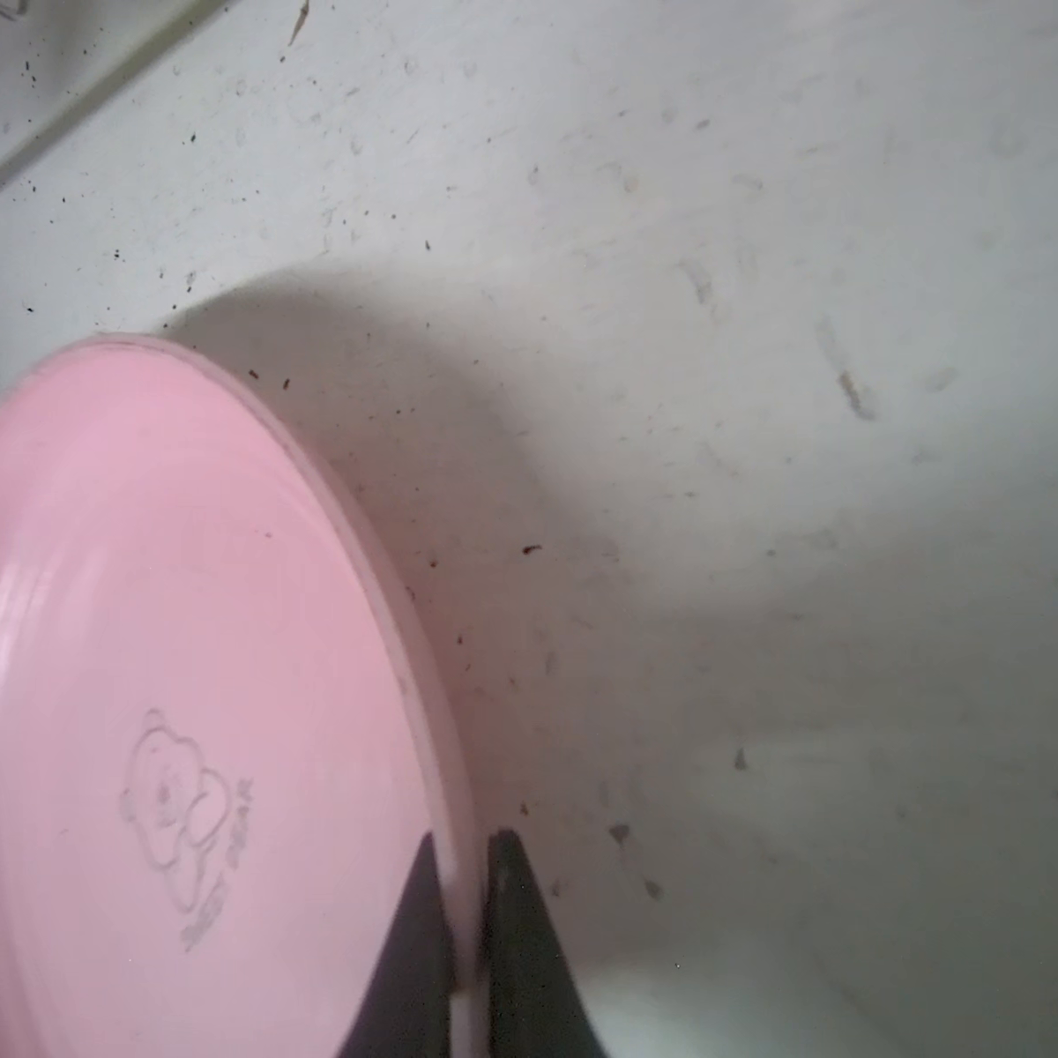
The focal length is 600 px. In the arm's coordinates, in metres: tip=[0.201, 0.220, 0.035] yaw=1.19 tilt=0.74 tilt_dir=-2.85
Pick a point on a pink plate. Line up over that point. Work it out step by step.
Pink plate: pixel (177, 765)
Going straight down, the gripper lands at: (526, 808)
Offset right in the image ~ -0.087 m
Offset up in the image ~ -0.001 m
Image right, in the arm's axes = (cos(yaw), sin(yaw)) = (cos(1.19), sin(1.19)) = (0.372, 0.928)
Image up, in the arm's axes = (-sin(yaw), cos(yaw)) = (-0.928, 0.372)
Move = offset right * image right + offset up * image up = -0.087 * (0.372, 0.928) + (-0.001) * (-0.928, 0.372) = (-0.031, -0.081) m
New position = tip + move = (0.201, 0.220) + (-0.031, -0.081) = (0.170, 0.139) m
Length of the move = sqrt((-0.031)**2 + (-0.081)**2) = 0.087 m
Already lined up (within 0.02 m)? 0.087 >= 0.02, so no
